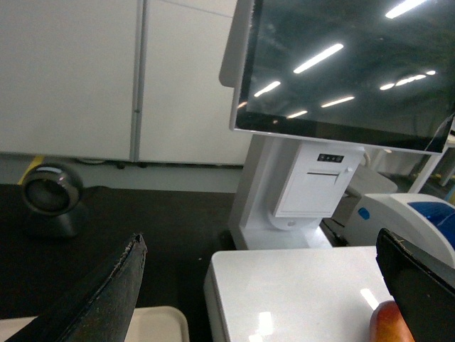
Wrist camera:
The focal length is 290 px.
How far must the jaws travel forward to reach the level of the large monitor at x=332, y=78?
Along the tool axis, the large monitor at x=332, y=78 sits beyond the tool tip by 31.1 cm.
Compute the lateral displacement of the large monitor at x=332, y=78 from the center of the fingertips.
The side-to-side move that centers the gripper on the large monitor at x=332, y=78 is 12.3 cm right.
